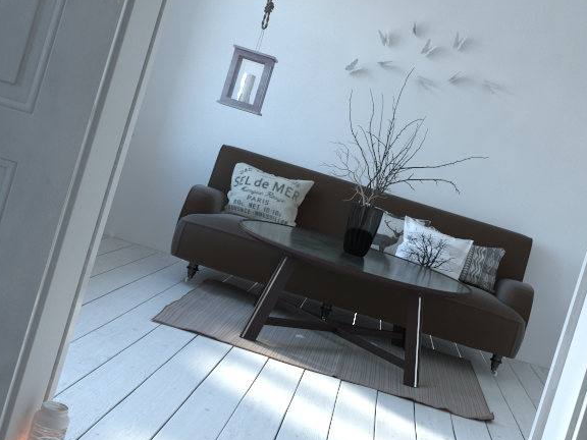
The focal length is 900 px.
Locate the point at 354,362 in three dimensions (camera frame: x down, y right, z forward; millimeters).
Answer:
(723, 311, 4622)

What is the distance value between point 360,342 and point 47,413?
8.38ft

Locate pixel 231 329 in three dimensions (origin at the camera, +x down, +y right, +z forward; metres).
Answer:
(0.54, -0.30, 4.56)

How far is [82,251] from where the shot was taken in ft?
7.85

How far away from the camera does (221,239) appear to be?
17.2 ft

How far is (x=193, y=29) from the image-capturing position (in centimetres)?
618

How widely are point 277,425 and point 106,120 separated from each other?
149 cm

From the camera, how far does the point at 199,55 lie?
6.19 meters

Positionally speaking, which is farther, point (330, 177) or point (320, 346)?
point (330, 177)

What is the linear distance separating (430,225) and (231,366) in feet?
7.57

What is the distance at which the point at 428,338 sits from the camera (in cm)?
592

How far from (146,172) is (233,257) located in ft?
4.39

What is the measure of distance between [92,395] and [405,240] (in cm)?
287

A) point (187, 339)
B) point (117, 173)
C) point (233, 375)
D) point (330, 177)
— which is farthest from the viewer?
point (330, 177)

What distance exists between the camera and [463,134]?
6.03m

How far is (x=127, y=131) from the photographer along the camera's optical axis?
8.08 ft

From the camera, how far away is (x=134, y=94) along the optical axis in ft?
7.87

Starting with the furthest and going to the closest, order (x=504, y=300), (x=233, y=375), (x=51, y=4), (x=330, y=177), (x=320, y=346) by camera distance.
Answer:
(x=330, y=177) → (x=504, y=300) → (x=320, y=346) → (x=233, y=375) → (x=51, y=4)

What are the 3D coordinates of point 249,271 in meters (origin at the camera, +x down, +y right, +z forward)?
(0.29, -0.25, 5.24)

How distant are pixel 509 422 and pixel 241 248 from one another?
182 centimetres

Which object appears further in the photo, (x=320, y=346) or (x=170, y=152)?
(x=170, y=152)

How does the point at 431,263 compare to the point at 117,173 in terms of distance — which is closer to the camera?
the point at 117,173

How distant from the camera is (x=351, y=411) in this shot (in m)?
3.73
